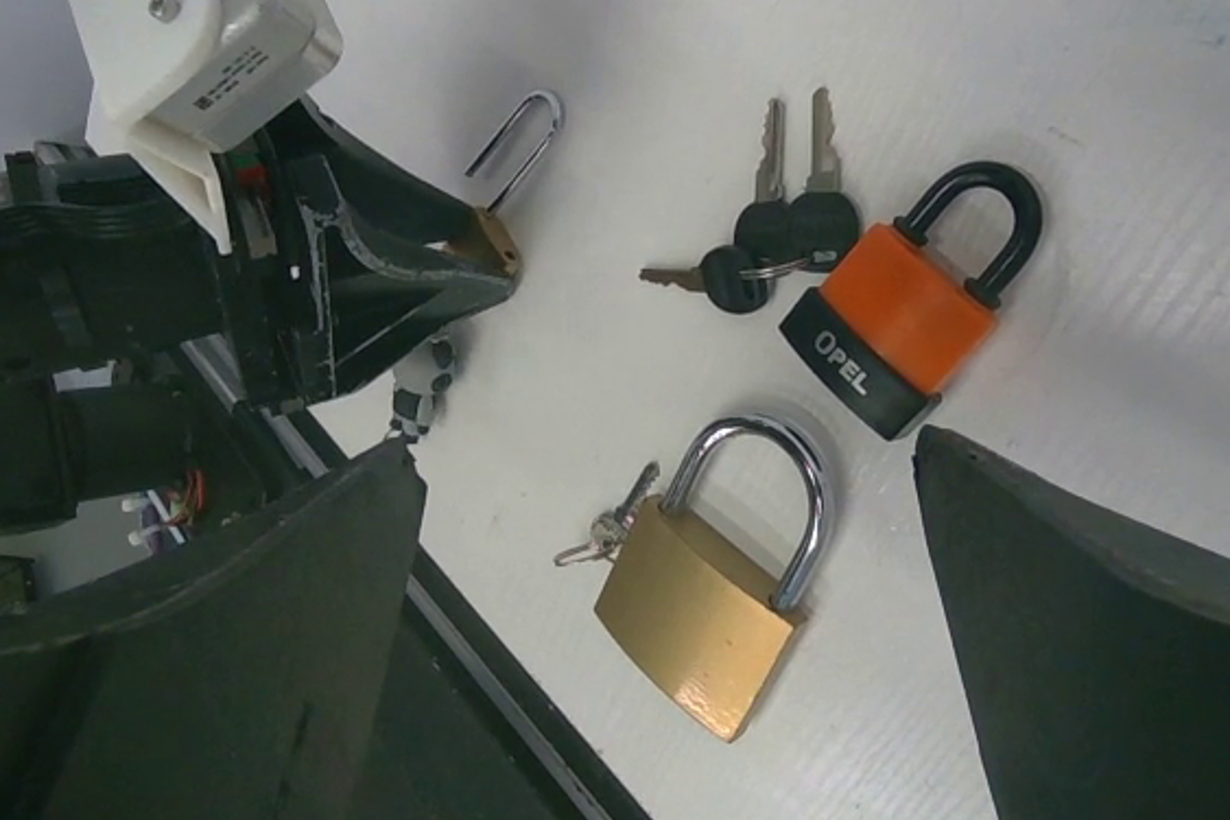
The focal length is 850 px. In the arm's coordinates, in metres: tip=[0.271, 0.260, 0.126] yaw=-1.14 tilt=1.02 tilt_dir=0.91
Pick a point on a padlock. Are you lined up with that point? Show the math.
Padlock: pixel (704, 622)
Spot straight below the gripper: (883, 409)
Error right in the picture ≈ -0.065 m
Error up in the picture ≈ -0.071 m
Picture right, in the arm's axes = (cos(yaw), sin(yaw)) = (cos(-1.14), sin(-1.14)) = (0.418, -0.909)
Picture up, in the arm's axes = (-sin(yaw), cos(yaw)) = (0.909, 0.418)
Move = error right × picture right + error up × picture up = -0.065 × (0.418, -0.909) + (-0.071) × (0.909, 0.418) = (-0.092, 0.029) m
Goal = tip + move = (0.271, 0.260) + (-0.092, 0.029) = (0.179, 0.289) m
Distance to move = √((-0.092)² + 0.029²) = 0.096 m
Lined up (within 0.02 m)? 0.096 ≥ 0.02, so no
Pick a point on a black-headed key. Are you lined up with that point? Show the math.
Black-headed key: pixel (739, 294)
Spot straight below the gripper: (883, 409)
Error right in the picture ≈ -0.053 m
Error up in the picture ≈ 0.032 m
Picture right, in the arm's axes = (cos(yaw), sin(yaw)) = (cos(-1.14), sin(-1.14)) = (0.418, -0.909)
Picture up, in the arm's axes = (-sin(yaw), cos(yaw)) = (0.909, 0.418)
Move = error right × picture right + error up × picture up = -0.053 × (0.418, -0.909) + 0.032 × (0.909, 0.418) = (0.007, 0.062) m
Goal = tip + move = (0.271, 0.260) + (0.007, 0.062) = (0.278, 0.322) m
Distance to move = √(0.007² + 0.062²) = 0.062 m
Lined up (within 0.02 m)? 0.062 ≥ 0.02, so no
